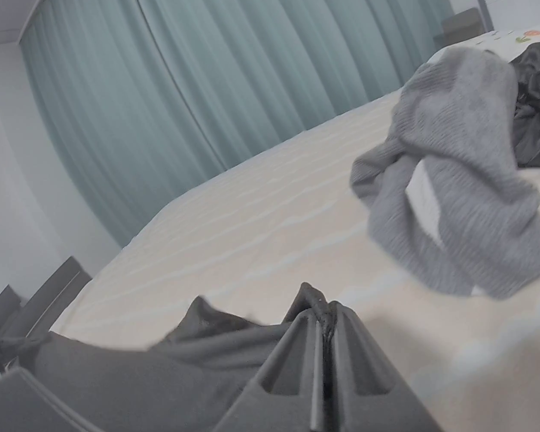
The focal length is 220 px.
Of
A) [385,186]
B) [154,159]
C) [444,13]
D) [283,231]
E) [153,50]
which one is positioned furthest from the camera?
[154,159]

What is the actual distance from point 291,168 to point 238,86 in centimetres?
94.3

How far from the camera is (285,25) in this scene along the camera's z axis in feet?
3.111

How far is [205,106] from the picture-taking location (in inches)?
50.33

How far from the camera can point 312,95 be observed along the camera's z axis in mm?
1115

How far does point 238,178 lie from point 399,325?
2.349 feet

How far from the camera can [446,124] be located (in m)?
0.109

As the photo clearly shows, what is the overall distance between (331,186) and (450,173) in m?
0.221

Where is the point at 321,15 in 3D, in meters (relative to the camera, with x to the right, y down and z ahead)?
(0.219, -1.051, 0.875)

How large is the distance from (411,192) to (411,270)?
59 mm

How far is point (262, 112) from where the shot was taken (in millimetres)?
1227

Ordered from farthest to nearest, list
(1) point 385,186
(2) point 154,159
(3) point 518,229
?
(2) point 154,159 → (1) point 385,186 → (3) point 518,229

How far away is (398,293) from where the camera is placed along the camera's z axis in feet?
0.427

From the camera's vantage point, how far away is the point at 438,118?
117mm

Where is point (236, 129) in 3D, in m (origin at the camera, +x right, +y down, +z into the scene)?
(-0.221, -0.517, 1.316)

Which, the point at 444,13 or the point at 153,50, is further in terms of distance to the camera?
the point at 153,50

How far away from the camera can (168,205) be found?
124.1cm

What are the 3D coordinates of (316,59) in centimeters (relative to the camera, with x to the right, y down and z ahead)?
(21.6, -84.3, 100.6)

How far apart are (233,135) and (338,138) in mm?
956

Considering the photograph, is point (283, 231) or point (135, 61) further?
point (135, 61)

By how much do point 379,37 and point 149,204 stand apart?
2.004 metres

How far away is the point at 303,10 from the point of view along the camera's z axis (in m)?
0.883

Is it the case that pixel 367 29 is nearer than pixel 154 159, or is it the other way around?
pixel 367 29
